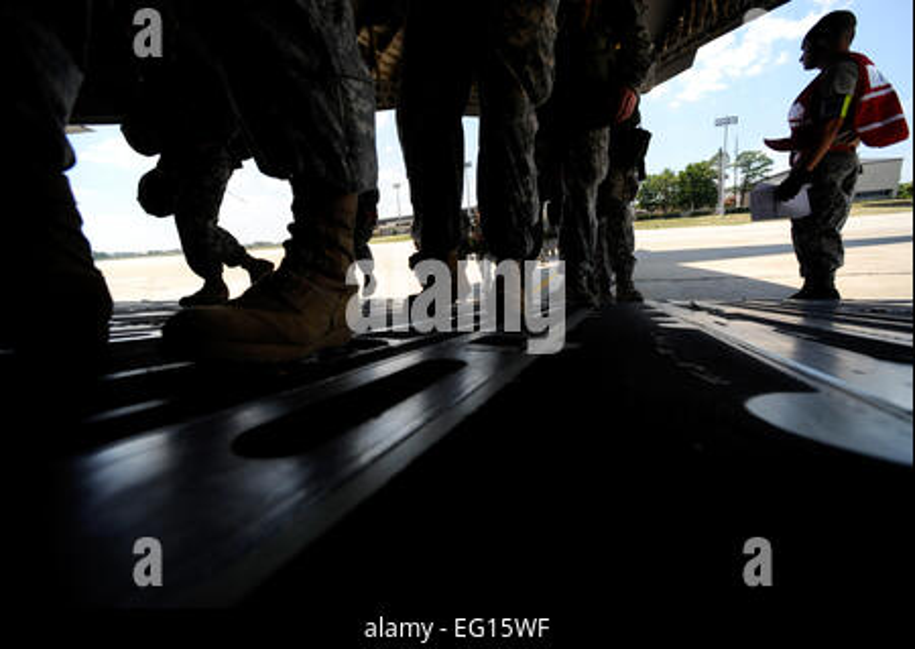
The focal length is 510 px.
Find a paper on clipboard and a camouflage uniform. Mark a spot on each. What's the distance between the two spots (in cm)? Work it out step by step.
Paper on clipboard: pixel (777, 208), depth: about 269.1 cm
Camouflage uniform: pixel (828, 182), depth: about 260.0 cm
Difference in the image plane: about 23.4 cm
Depth difference = 269.1 - 260.0 = 9.1 cm
Distance = sqrt(difference in the image plane^2 + depth difference^2) = sqrt(23.4^2 + 9.1^2) = 25.1 cm
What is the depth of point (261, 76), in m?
0.908
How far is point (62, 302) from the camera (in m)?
0.816
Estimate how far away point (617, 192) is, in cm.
299.8
